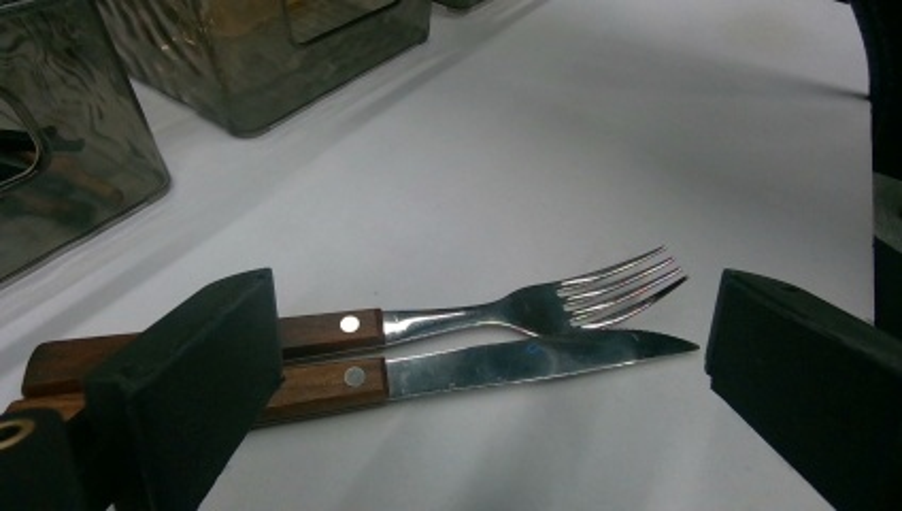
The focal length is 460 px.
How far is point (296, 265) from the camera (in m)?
0.170
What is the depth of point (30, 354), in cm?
12.8
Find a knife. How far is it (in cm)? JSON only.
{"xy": [330, 388], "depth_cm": 13.1}
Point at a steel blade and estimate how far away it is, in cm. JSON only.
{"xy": [535, 358], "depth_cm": 15.0}
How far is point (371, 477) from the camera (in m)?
0.126
